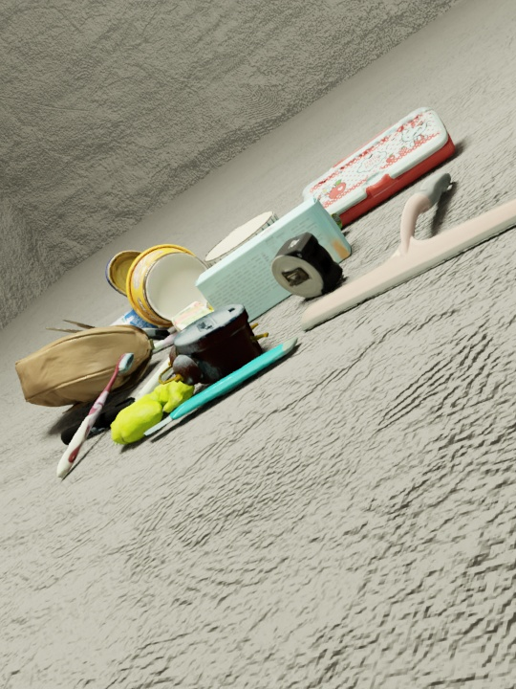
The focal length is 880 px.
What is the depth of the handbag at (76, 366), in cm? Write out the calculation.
Edges: (20, 386), (152, 345)
Physical size across the view ≈ 18.9 cm
Apparent size = √((152 − 20)² + (386 − 345)²) = 138 px
Distance from the camera = focal length × physical size ÷ apparent size = 880 × 18.9 ÷ 138 = 120.5 cm
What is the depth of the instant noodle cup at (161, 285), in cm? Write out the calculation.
Edges: (166, 244), (166, 327)
Physical size across the view ≈ 11.5 cm
Apparent size = 327 − 244 = 83 px
Distance from the camera = focal length × physical size ÷ apparent size = 880 × 11.5 ÷ 83 = 121.9 cm
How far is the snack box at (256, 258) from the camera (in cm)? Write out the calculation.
Edges: (212, 306), (335, 221)
Physical size across the view ≈ 17.7 cm
Apparent size = √((335 − 212)² + (306 − 221)²) = 150 px
Distance from the camera = focal length × physical size ÷ apparent size = 880 × 17.7 ÷ 150 = 103.8 cm
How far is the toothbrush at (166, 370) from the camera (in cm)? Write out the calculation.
Edges: (192, 302), (142, 397)
Physical size across the view ≈ 13.2 cm
Apparent size = √((192 − 142)² + (397 − 302)²) = 107 px
Distance from the camera = focal length × physical size ÷ apparent size = 880 × 13.2 ÷ 107 = 108.6 cm
